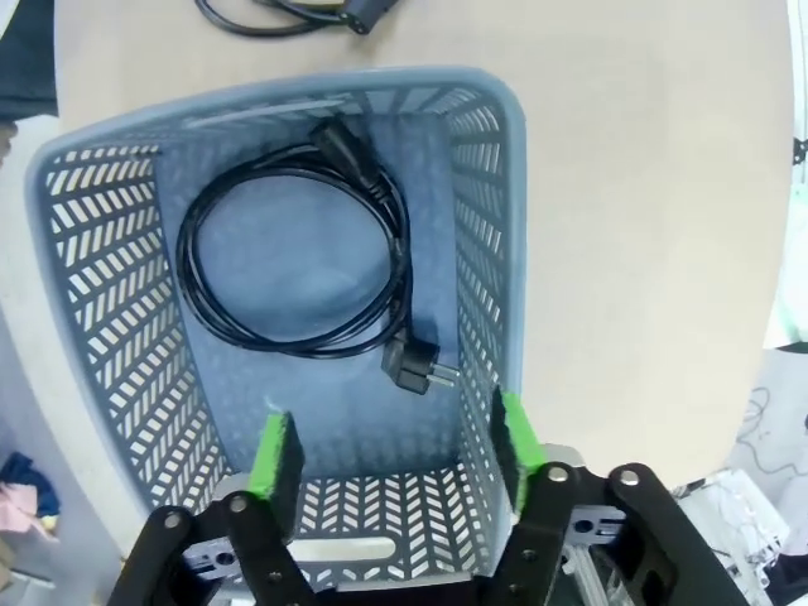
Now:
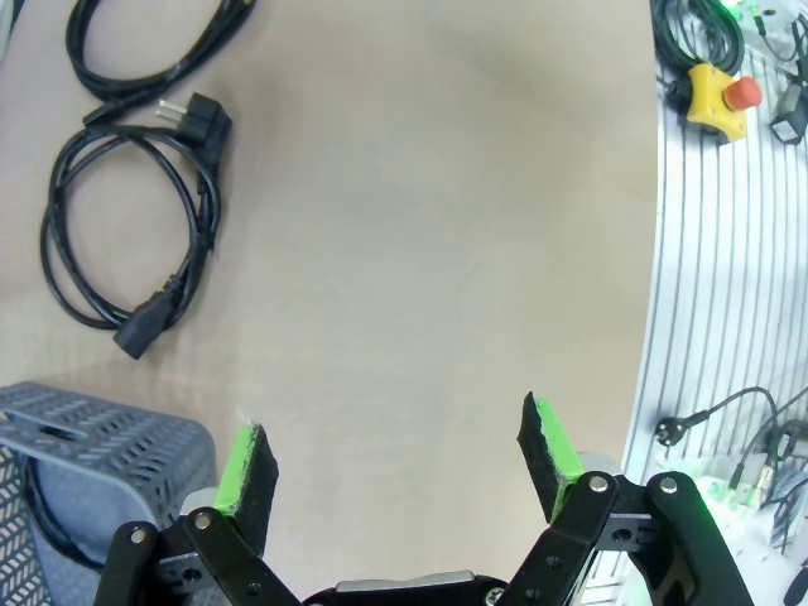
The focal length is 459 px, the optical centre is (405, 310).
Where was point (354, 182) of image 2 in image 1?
out of view
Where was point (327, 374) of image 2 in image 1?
[562, 40]
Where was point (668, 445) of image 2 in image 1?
[795, 163]
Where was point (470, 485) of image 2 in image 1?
[694, 152]
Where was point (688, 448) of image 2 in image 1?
[806, 174]
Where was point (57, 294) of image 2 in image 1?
[218, 20]
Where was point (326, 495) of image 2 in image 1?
[574, 172]
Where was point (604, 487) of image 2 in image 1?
on the gripper
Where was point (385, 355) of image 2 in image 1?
[609, 22]
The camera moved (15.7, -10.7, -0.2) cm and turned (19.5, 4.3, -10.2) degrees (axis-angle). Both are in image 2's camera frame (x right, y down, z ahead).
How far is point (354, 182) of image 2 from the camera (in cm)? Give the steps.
Same point in image 1: out of view, so can't triangulate
Depth by eye ≈ 29.8 cm
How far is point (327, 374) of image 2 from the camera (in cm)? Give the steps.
Same point in image 1: (562, 40)
Lens distortion: too large to triangulate
Depth by eye ≈ 30.5 cm
